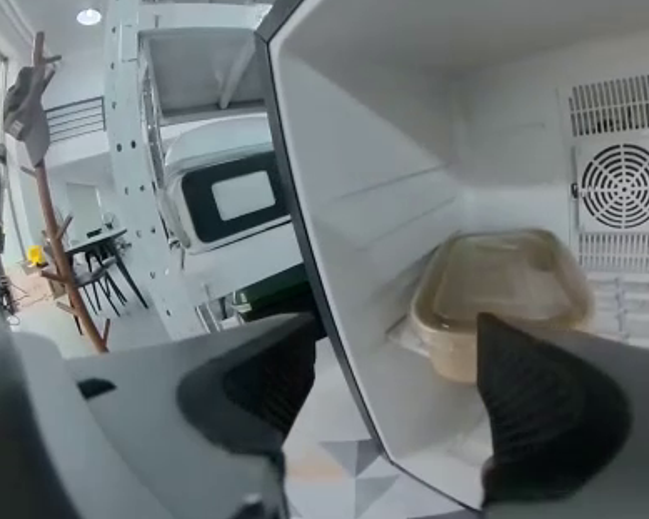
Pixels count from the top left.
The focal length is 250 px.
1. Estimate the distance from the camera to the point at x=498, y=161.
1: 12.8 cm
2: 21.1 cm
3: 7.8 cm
2: 21.1 cm
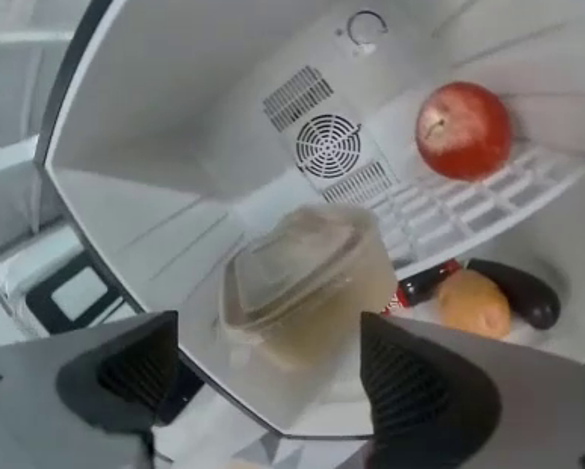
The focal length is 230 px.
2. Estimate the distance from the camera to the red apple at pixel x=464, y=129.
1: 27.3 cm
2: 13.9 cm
2: 13.9 cm
